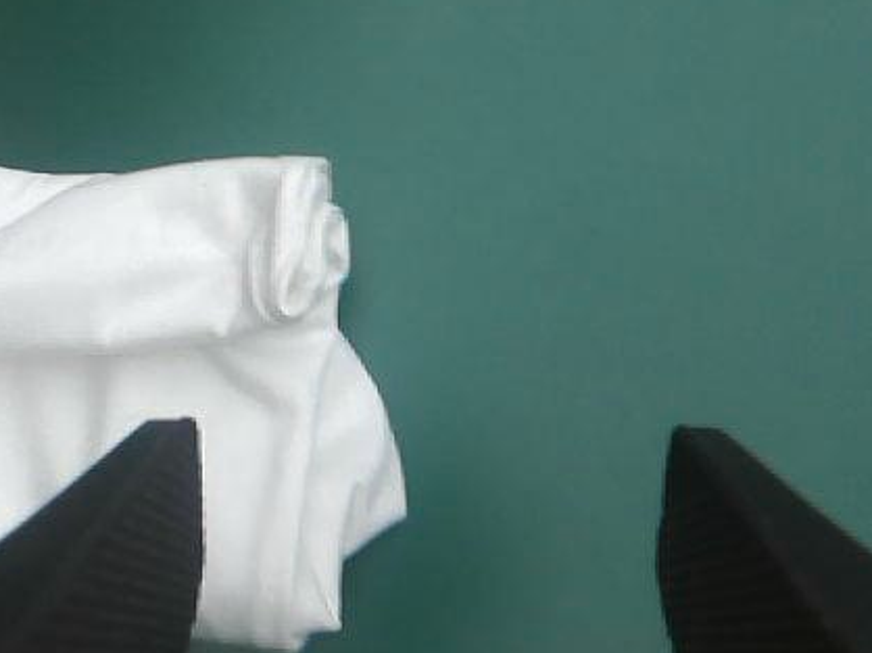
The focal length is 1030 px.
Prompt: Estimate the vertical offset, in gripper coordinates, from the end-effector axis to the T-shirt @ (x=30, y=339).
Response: down by 2.8 inches

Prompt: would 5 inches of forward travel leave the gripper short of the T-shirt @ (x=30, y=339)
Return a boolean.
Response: true

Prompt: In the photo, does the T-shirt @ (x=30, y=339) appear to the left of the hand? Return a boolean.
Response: true

